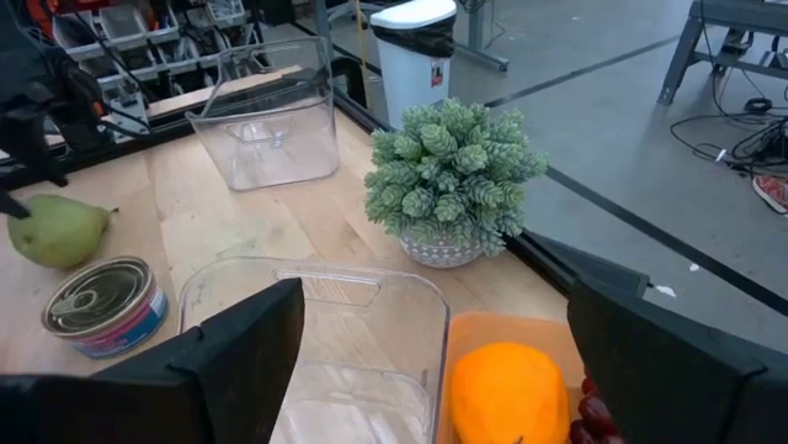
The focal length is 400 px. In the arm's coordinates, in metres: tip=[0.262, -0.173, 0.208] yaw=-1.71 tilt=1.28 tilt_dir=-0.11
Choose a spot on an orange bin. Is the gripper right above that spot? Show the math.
Orange bin: pixel (477, 328)
Spot straight below the gripper: below the image
Error right in the image ≈ 0.034 m
Error up in the image ≈ 0.099 m
Image right, in the arm's axes = (cos(yaw), sin(yaw)) = (cos(-1.71), sin(-1.71)) = (-0.139, -0.990)
Image up, in the arm's axes = (-sin(yaw), cos(yaw)) = (0.990, -0.139)
Move = error right × image right + error up × image up = 0.034 × (-0.139, -0.990) + 0.099 × (0.990, -0.139) = (0.093, -0.047) m
Target = tip + move = (0.262, -0.173) + (0.093, -0.047) = (0.355, -0.220) m
Length of the move = √(0.093² + (-0.047)²) = 0.104 m
Lined up (within 0.02 m)? 0.104 ≥ 0.02, so no
